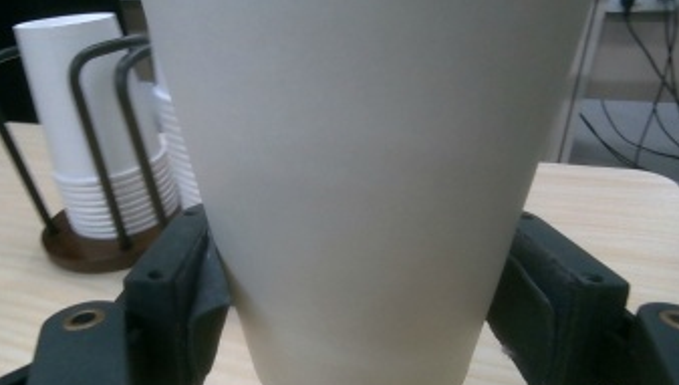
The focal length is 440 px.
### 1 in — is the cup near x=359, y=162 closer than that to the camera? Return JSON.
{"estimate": false}

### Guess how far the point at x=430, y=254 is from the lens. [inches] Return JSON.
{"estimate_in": 2.4}

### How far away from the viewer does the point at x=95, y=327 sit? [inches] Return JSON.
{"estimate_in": 2.3}

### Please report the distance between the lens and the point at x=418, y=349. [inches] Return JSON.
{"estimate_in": 2.9}

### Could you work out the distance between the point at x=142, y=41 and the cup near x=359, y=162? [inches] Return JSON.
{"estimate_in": 9.8}

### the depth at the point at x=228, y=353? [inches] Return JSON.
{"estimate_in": 8.3}

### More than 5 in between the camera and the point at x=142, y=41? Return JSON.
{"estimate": true}

